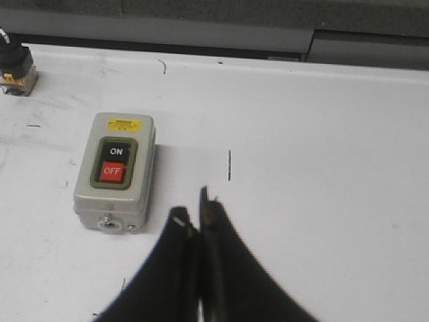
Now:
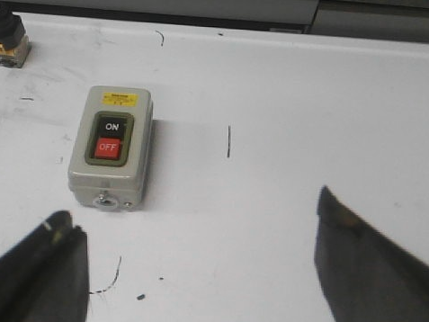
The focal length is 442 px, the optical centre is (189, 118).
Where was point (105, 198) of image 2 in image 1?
[109, 220]
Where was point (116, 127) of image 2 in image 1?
[120, 151]
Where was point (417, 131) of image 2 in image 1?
[413, 155]
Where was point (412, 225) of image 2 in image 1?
[410, 247]
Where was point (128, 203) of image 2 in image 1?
[131, 226]
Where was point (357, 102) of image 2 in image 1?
[354, 127]
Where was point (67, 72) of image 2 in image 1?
[72, 100]
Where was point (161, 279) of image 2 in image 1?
hidden
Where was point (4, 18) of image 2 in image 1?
[14, 49]
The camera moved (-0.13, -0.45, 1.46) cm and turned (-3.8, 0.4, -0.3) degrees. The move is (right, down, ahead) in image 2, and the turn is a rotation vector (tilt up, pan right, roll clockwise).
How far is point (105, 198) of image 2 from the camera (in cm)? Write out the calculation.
Match in image 1: (109, 220)
Lens distortion: small
With the camera's turn undone = (109, 220) rotated by (3.8, -0.4, 0.3) degrees = (106, 189)
Shift in y = 189 − 198 = -9 px, too small to triangulate
Depth ≈ 35.4 cm
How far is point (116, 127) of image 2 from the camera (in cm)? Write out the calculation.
Match in image 1: (120, 151)
Lens distortion: small
With the camera's turn undone = (120, 151) rotated by (3.8, -0.4, 0.3) degrees = (117, 121)
Shift in y = 121 − 127 = -6 px, too small to triangulate
Depth ≈ 36.3 cm
